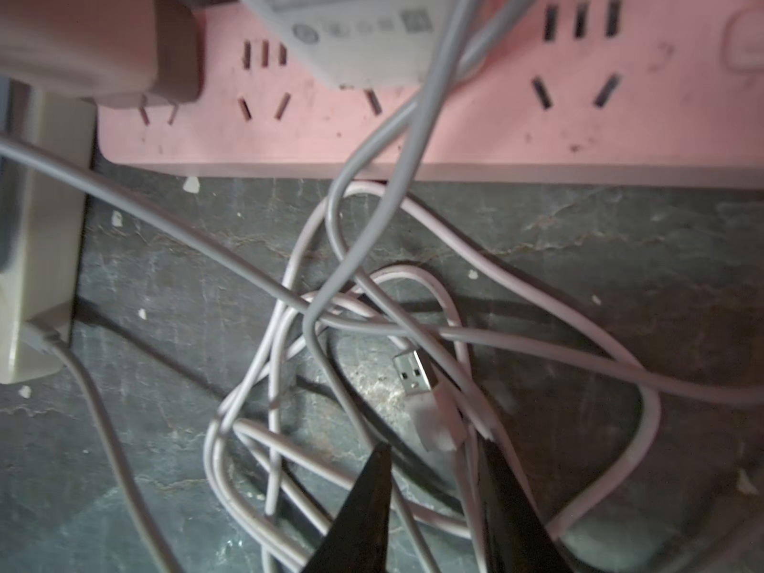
Input: which direction should the robot hand go, and how much, to face the pink power strip straight on
(Unit: m) Tell me briefly.
Output: Shift 0.044m to the right and 0.091m up.
Input: How far forward until the jaws are level with the pink power strip? (Unit: m) Tell me briefly.
Output: Close to 0.016m.
